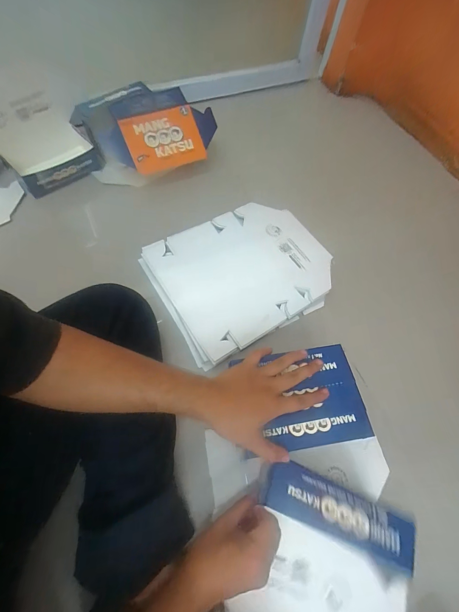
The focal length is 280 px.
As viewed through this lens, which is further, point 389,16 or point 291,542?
point 389,16

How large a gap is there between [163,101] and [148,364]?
62.5cm

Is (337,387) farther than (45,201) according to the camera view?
No

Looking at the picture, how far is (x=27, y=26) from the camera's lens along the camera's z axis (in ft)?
1.44

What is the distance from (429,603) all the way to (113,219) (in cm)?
92.6

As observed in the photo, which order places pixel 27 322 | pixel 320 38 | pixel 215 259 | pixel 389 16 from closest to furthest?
1. pixel 27 322
2. pixel 215 259
3. pixel 389 16
4. pixel 320 38

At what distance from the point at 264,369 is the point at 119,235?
54.5 cm

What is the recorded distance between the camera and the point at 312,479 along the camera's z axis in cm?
34.5

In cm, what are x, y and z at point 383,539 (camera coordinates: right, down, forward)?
(17.1, 26.1, 31.4)

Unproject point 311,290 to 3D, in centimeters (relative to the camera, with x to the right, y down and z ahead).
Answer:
(16.7, -3.2, 57.4)

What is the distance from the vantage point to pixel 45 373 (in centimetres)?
30.0

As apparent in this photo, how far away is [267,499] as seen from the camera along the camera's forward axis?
1.081 ft

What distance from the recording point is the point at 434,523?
45.9 centimetres

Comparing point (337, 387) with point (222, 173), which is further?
point (222, 173)

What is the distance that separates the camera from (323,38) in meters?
0.84

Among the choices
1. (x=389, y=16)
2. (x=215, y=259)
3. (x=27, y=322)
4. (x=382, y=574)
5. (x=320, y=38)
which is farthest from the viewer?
(x=320, y=38)

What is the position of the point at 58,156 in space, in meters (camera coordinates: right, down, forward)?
(-0.393, -0.343, 0.646)

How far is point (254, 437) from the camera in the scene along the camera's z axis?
33.9 cm

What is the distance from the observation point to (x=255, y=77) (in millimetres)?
852

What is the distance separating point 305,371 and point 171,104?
0.66 meters

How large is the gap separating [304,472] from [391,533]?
0.11m

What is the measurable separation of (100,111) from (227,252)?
41.7 cm

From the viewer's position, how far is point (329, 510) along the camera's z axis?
0.32 metres
